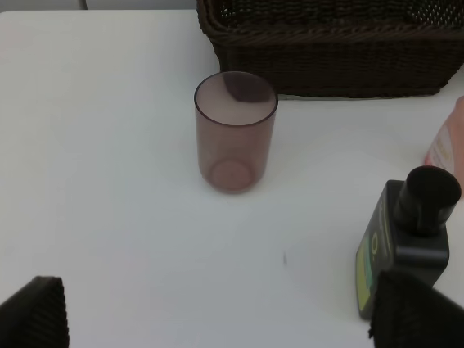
The distance from the fingertips to the cup is 278 mm.
